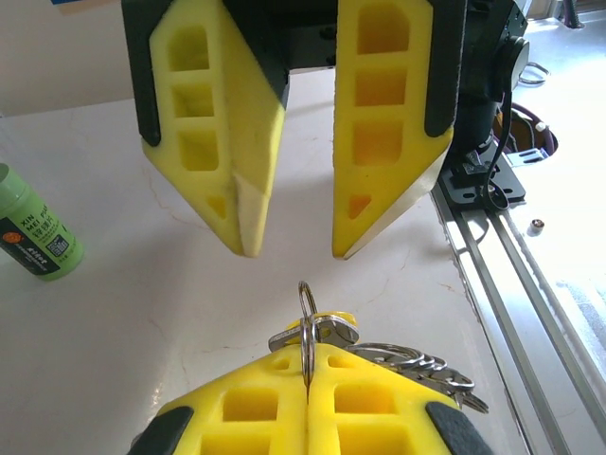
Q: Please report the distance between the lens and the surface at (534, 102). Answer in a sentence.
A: The z-distance from the camera to the surface at (534, 102) is 44.5 centimetres.
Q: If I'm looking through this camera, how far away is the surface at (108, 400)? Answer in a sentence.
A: From the lens, the surface at (108, 400) is about 27.2 centimetres away.
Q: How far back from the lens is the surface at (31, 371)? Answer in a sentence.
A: Measured from the camera, the surface at (31, 371) is 29.7 centimetres away.
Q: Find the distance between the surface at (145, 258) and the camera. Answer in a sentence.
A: The estimated depth of the surface at (145, 258) from the camera is 36.3 centimetres.
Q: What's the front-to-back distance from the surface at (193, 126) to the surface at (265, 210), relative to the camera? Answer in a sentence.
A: The additional distance from the camera to the surface at (265, 210), beyond the surface at (193, 126), is 2.5 centimetres.
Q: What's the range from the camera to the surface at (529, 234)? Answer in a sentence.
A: The surface at (529, 234) lies at roughly 32.0 centimetres from the camera.
